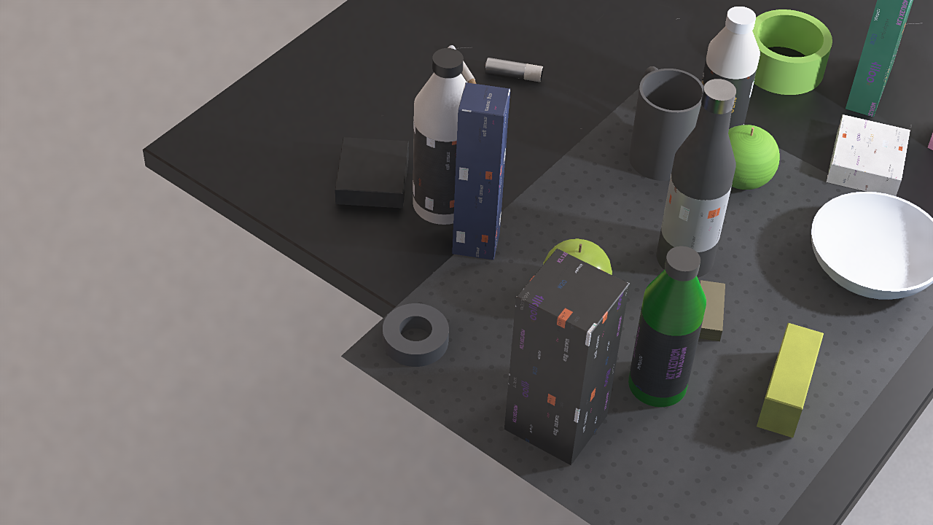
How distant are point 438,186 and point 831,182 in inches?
17.26

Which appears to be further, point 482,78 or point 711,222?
point 482,78

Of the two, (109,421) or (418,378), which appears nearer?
(418,378)

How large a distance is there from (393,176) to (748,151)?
0.38 m

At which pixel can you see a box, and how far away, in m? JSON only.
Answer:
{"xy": [564, 354], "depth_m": 1.309}

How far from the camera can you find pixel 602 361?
1345 millimetres

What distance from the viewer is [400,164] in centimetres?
163.8

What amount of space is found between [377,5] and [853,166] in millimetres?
599

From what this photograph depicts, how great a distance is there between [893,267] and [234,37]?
176.1cm

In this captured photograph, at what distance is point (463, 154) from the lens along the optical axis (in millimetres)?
1476

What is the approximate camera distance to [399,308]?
4.947 feet

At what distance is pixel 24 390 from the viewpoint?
2.44m

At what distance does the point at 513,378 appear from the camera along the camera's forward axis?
1375 millimetres

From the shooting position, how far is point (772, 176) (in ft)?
5.37

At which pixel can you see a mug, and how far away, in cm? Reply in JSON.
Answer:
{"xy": [663, 125], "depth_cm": 160.8}

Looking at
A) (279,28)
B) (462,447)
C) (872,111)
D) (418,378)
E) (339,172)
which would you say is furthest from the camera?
(279,28)

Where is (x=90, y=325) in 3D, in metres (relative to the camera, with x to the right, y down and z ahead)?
(-0.621, 0.104, 2.530)

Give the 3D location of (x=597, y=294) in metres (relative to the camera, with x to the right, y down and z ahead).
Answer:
(0.111, 0.027, 1.300)

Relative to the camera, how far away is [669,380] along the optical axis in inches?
56.36
